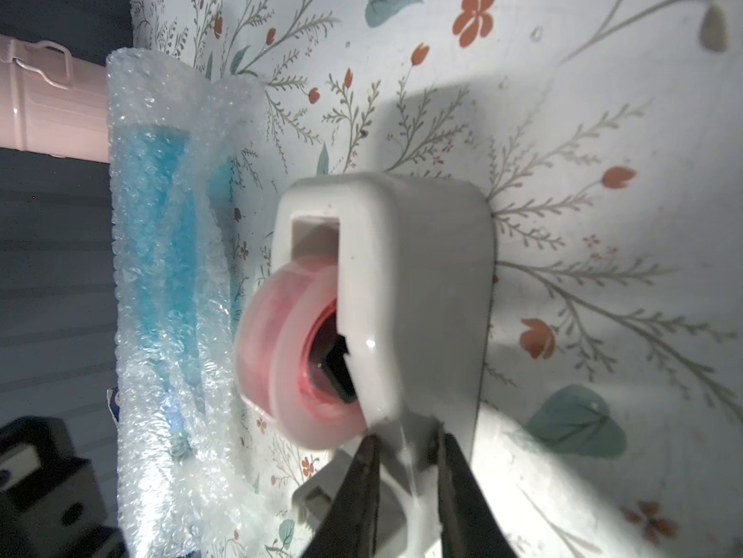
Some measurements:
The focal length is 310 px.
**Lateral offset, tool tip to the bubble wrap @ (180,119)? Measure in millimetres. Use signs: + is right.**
-150

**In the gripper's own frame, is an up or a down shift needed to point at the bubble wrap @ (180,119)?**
up

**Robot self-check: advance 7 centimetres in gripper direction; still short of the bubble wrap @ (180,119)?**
yes

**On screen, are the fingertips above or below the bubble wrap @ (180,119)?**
below

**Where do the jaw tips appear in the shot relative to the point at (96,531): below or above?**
above

